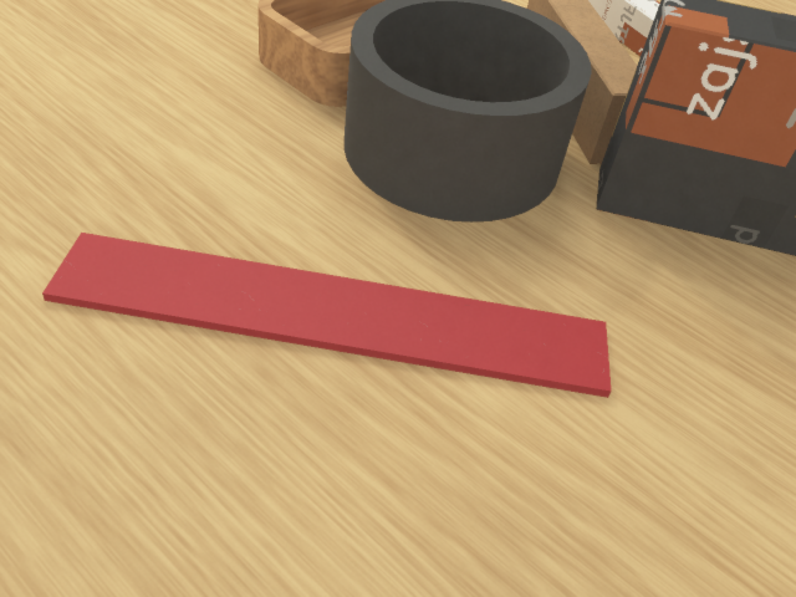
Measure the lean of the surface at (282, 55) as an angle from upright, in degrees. 0°
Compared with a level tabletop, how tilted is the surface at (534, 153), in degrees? 90°
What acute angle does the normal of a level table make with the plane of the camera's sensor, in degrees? 46°
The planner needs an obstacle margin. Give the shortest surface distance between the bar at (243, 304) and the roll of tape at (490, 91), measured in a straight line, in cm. 4 centimetres
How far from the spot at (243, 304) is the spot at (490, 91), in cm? 16 centimetres
